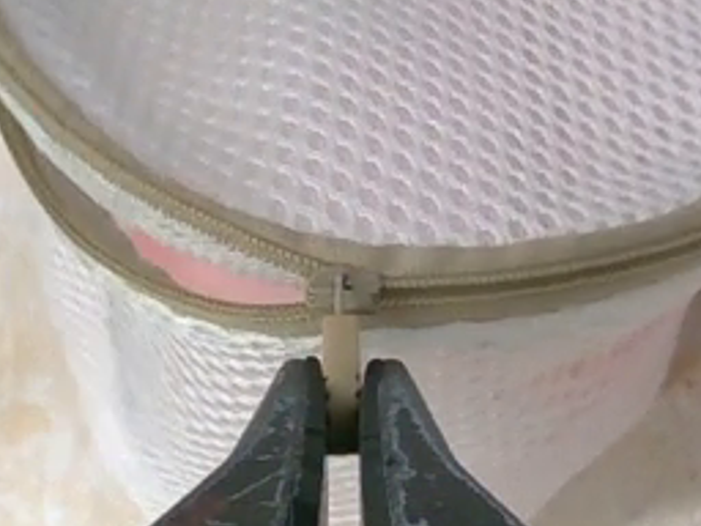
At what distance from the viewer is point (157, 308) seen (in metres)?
0.177

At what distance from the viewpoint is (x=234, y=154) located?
0.542 ft

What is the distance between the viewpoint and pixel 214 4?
7.34 inches

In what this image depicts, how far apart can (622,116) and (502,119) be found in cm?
1.9

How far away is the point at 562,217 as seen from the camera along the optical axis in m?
0.162

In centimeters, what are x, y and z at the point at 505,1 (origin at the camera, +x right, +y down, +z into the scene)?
(2.5, -4.3, 19.2)

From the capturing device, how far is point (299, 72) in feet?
0.580

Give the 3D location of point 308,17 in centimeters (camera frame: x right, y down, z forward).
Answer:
(-0.6, -3.9, 18.5)

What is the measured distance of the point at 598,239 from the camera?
161 mm

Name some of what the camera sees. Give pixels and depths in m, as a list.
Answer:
- laundry bag (401,50): 0.181 m

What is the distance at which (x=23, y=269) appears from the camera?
396 millimetres

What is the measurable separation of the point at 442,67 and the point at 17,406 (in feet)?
0.818

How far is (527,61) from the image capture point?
0.601 feet
